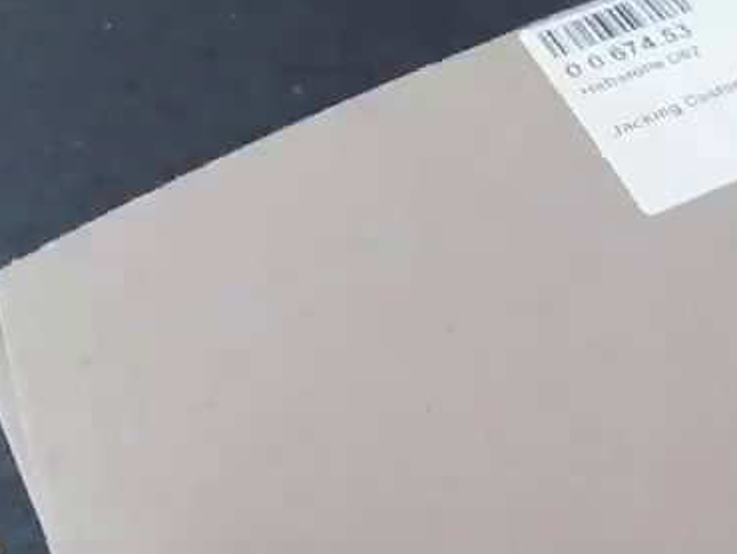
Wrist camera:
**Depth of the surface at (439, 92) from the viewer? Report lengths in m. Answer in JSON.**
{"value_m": 0.175}

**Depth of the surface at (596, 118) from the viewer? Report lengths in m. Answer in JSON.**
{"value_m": 0.171}

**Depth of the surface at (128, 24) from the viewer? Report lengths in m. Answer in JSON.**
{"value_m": 0.282}

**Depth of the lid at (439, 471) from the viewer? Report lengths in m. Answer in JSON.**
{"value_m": 0.152}

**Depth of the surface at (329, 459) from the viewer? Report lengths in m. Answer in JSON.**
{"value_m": 0.155}

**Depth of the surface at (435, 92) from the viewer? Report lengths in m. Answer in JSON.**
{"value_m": 0.176}

